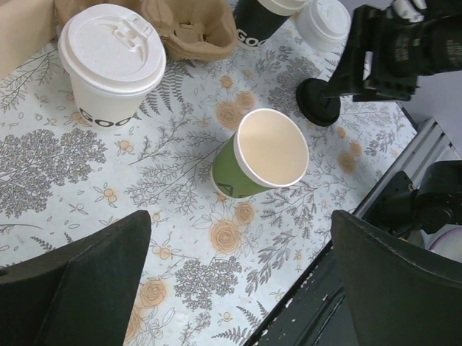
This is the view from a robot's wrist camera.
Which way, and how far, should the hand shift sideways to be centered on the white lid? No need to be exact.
left 0.12 meters

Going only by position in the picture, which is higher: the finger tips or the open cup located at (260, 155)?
the open cup located at (260, 155)

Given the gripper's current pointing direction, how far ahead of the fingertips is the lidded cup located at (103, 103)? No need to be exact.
0.16 meters

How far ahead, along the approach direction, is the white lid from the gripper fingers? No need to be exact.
0.18 meters

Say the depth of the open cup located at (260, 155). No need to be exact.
0.38 meters

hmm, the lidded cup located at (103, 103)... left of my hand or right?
left

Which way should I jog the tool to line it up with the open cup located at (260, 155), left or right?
right

